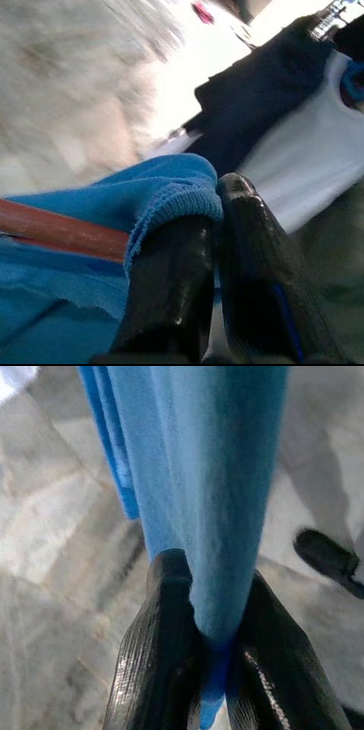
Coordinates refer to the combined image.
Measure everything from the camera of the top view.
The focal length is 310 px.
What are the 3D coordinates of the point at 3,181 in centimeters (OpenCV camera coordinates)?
(-47.7, -0.3, 81.7)

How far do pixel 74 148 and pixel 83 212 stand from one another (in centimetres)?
94.4

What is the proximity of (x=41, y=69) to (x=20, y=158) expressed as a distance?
0.35m

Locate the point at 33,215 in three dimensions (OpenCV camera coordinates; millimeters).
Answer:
(-44, 10, 92)

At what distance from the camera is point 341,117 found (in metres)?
0.63

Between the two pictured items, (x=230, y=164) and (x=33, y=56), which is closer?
(x=230, y=164)

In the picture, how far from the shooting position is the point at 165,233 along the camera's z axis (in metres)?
0.06

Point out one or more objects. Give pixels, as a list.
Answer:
- hanger bar [32, 224]

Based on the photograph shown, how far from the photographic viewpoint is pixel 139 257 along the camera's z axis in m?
0.06

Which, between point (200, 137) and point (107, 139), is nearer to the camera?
point (200, 137)

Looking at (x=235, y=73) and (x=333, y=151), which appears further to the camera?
(x=235, y=73)

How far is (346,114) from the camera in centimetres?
62.2

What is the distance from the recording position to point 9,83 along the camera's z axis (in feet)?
3.04

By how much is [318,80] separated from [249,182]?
2.044ft

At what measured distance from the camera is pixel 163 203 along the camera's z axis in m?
0.06

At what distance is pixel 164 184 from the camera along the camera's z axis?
7.4cm

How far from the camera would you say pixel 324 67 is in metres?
0.62
